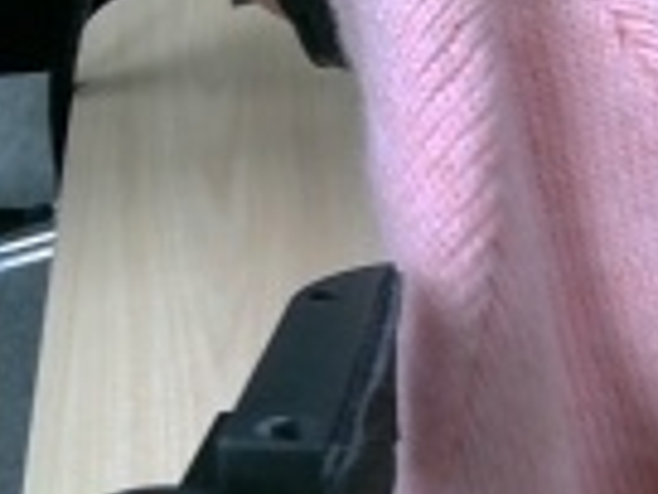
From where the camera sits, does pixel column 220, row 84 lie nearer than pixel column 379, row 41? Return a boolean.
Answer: false
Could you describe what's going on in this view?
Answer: A pink knitted fabric with slanting ribs hangs down the right side of the view, close to the camera. Beside it, a black gripper part with holes in it reaches up from the bottom edge. Behind them is a pale wood-grain surface, with dark and grey areas along the left side.
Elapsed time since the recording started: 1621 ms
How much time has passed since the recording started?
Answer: 1621 ms have passed since the recording started.
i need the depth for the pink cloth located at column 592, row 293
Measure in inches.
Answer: 5.4
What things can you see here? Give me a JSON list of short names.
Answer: ["pink knitted fabric", "black gripper part", "pale wood-grain surface", "dark object at the top edge"]
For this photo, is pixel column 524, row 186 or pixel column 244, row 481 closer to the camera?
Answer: pixel column 244, row 481
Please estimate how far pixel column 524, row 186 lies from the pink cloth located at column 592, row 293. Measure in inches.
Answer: 0.7
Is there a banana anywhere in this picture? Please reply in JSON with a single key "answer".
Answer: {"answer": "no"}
